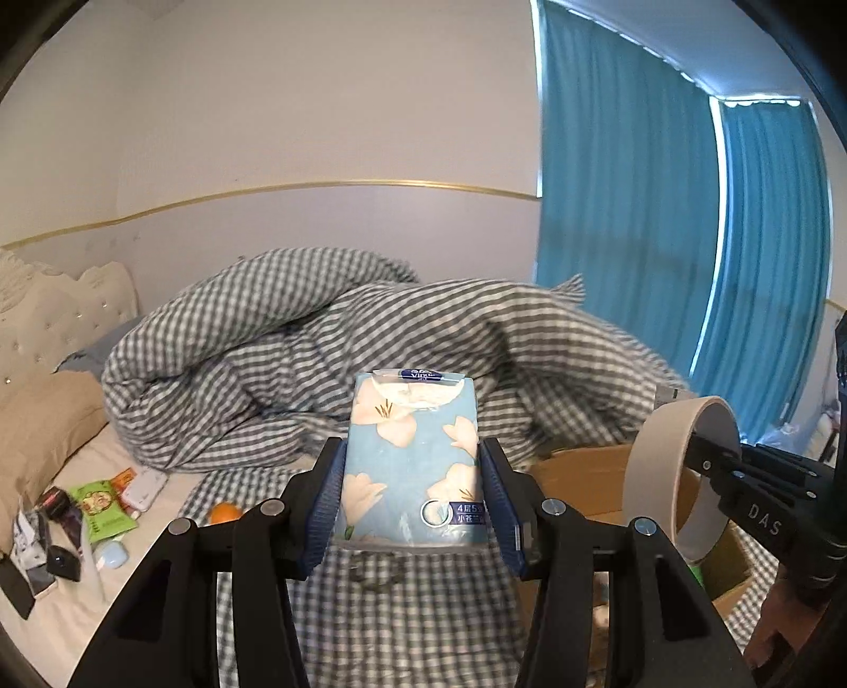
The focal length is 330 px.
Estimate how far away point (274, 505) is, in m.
0.073
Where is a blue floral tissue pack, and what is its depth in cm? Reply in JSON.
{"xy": [413, 486], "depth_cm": 10.5}
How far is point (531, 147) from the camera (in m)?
1.136
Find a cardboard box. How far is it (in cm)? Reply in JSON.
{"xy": [586, 479], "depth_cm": 42.1}
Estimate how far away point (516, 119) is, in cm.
107.5
